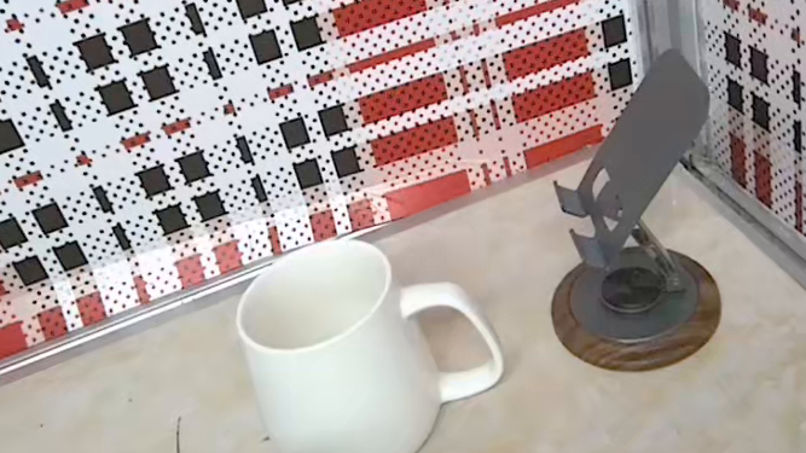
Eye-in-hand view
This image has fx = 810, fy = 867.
Prompt: Check whether the mug measures more than 20 centimetres from side to side. Answer yes or no.
Response: no

Prompt: What distance separates the wooden disc from the camera? (in cm) No need to be exact. Write numbers in words.
Response: forty-three centimetres

